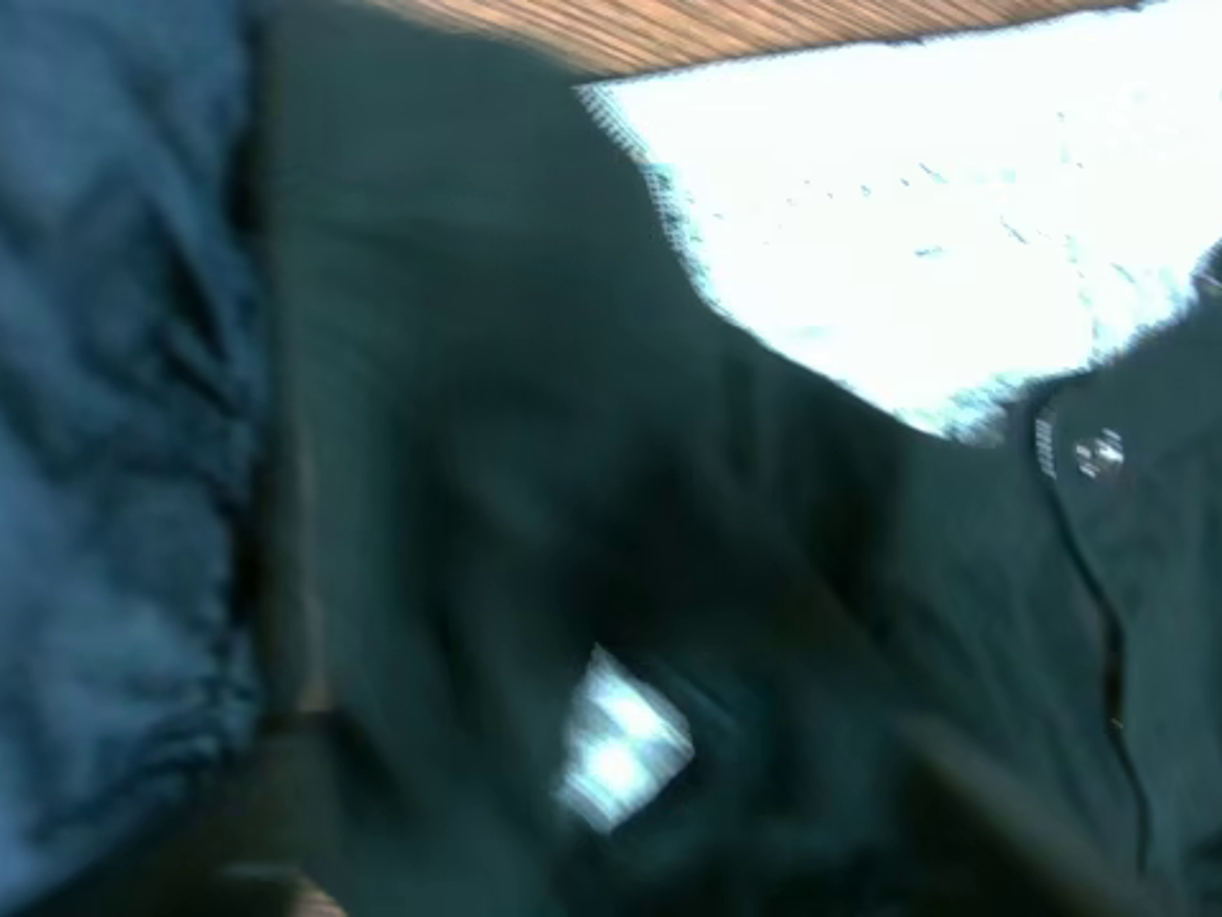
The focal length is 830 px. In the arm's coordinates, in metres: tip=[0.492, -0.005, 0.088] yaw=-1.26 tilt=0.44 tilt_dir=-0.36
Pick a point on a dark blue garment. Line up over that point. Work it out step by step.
Dark blue garment: at (29, 365)
Where the gripper would land: (497, 581)
Offset right in the image ≈ -0.071 m
Offset up in the image ≈ 0.043 m
Image right, in the arm's axes = (cos(yaw), sin(yaw)) = (cos(-1.26), sin(-1.26)) = (0.306, -0.952)
Image up, in the arm's axes = (-sin(yaw), cos(yaw)) = (0.952, 0.306)
Move = offset right × image right + offset up × image up = -0.071 × (0.306, -0.952) + 0.043 × (0.952, 0.306) = (0.019, 0.081) m
Target = tip + move = (0.492, -0.005) + (0.019, 0.081) = (0.511, 0.076) m
Length of the move = √(0.019² + 0.081²) = 0.083 m
Lined up to begin with (within 0.02 m)? 0.083 ≥ 0.02, so no
